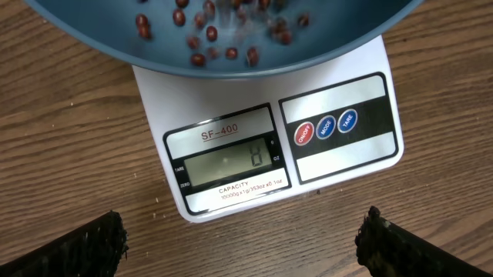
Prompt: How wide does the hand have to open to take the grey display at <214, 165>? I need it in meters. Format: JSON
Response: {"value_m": 0.018}

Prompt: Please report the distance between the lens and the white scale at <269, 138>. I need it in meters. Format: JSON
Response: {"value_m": 0.156}

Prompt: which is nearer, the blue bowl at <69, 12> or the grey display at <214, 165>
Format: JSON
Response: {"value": "blue bowl"}

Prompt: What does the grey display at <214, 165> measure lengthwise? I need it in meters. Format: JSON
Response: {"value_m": 0.051}

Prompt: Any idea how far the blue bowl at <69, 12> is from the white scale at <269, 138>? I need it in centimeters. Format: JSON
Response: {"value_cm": 11.2}

